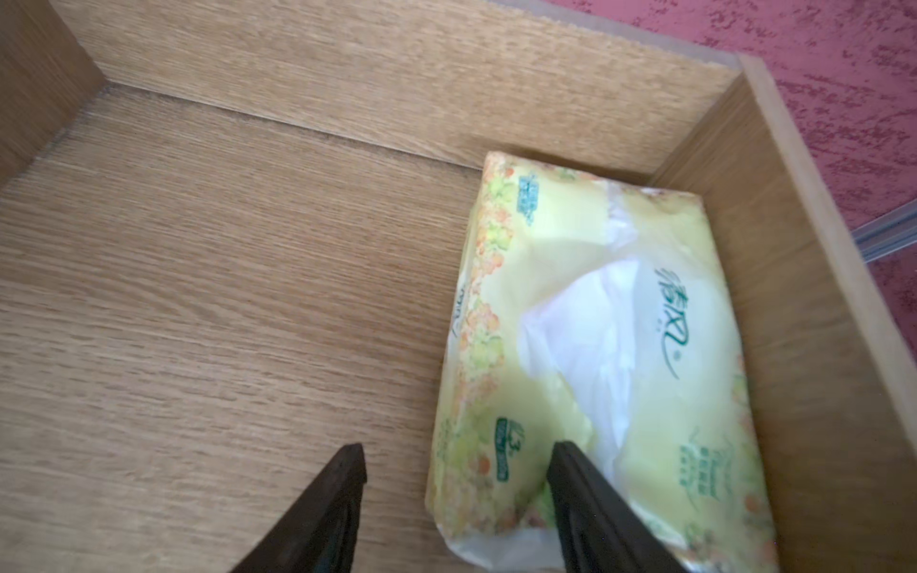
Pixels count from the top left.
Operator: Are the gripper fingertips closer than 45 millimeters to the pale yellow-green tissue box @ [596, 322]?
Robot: Nope.
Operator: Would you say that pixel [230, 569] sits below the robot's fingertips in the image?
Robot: Yep.
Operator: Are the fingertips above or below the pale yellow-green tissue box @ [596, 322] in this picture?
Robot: Below.
